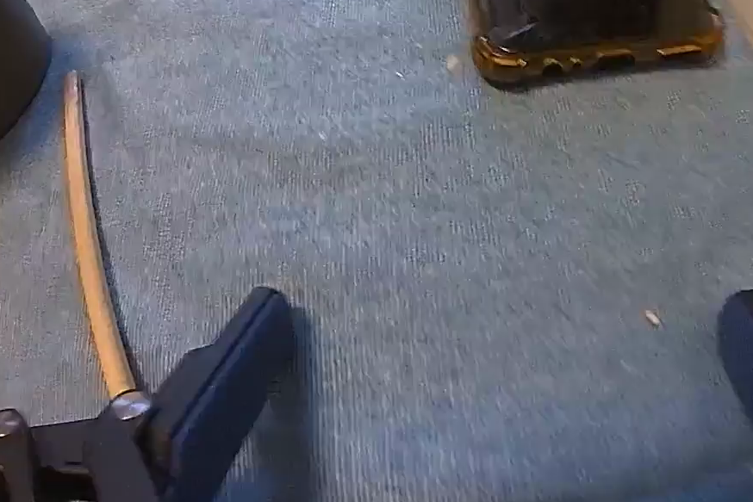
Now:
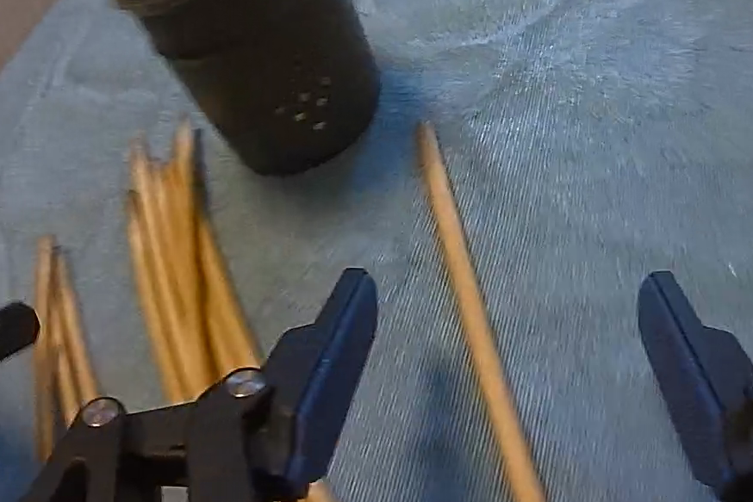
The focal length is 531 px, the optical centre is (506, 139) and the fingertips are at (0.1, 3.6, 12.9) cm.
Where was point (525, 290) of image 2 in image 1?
[132, 201]
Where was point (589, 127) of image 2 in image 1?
[203, 40]
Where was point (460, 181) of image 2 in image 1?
[94, 117]
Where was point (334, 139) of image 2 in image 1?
[9, 110]
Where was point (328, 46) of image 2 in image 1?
out of view
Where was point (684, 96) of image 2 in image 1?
out of view
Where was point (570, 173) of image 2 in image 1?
[180, 84]
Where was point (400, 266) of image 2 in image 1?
[43, 206]
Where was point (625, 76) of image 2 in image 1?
out of view
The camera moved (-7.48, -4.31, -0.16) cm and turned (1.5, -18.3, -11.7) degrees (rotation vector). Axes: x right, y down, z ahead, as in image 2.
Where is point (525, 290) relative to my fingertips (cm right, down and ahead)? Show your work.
Match in image 1: (132, 201)
Lens distortion: too large to triangulate
Depth ≈ 16.0 cm
Right of the camera ≈ 0.6 cm
Down from the camera ≈ 4.7 cm
Offset = (right, down, depth) − fingertips = (0.6, 4.7, 16.0) − (0.1, 3.6, 12.9) = (0.5, 1.1, 3.1) cm
Between the fingers? no
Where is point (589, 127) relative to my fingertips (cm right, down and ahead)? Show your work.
Match in image 1: (203, 40)
Lens distortion: too large to triangulate
Depth ≈ 19.6 cm
Right of the camera = (x − centre x) × depth ÷ focal length = (589 − 506) × 19.6 ÷ 531 = 3.1 cm
Down from the camera = (y − centre y) × depth ÷ focal length = (127 − 139) × 19.6 ÷ 531 = -0.4 cm
Offset = (right, down, depth) − fingertips = (3.1, -0.4, 19.6) − (0.1, 3.6, 12.9) = (3.0, -4.0, 6.7) cm
Between the fingers? no
